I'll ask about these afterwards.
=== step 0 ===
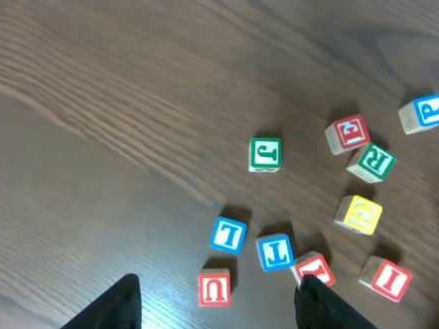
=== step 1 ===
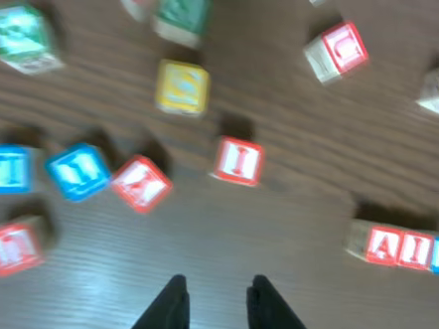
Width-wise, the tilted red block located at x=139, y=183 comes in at 3.6 centimeters.
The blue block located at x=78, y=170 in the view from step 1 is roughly 3.6 centimeters across.
